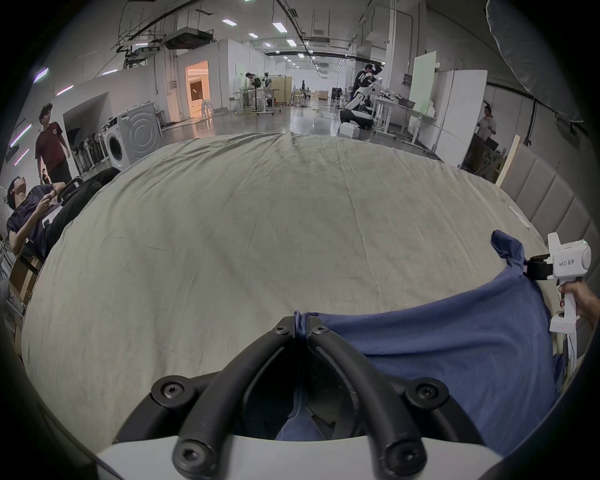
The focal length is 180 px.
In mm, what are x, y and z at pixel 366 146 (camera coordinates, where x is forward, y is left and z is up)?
(570, -245, 347)

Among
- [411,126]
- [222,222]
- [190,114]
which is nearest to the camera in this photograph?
[222,222]

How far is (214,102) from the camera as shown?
4576 mm

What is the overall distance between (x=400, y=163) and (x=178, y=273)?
0.629 m

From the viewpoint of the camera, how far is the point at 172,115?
4223 millimetres

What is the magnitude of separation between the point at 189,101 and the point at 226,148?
7.272 meters

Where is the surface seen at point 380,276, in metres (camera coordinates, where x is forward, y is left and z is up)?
(0.195, -0.095, -0.043)

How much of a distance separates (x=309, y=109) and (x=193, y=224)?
6.173 meters

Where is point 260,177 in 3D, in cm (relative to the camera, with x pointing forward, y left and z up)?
(35.1, 8.2, 13.2)

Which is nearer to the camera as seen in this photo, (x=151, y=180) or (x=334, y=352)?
(x=334, y=352)

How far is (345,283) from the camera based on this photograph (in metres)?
0.188

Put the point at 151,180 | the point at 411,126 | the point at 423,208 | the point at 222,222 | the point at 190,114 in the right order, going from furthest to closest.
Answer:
1. the point at 190,114
2. the point at 411,126
3. the point at 151,180
4. the point at 423,208
5. the point at 222,222

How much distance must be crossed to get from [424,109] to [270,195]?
150.55 inches

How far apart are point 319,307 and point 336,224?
0.425 ft

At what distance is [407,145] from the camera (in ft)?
8.986

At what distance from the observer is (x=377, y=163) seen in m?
0.450

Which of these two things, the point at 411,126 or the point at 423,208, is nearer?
the point at 423,208

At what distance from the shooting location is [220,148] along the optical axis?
0.500m

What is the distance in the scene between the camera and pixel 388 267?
204 millimetres

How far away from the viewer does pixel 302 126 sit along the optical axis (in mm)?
2993

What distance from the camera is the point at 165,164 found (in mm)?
444

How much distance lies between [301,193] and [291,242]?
4.81 inches

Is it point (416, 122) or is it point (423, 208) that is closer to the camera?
point (423, 208)
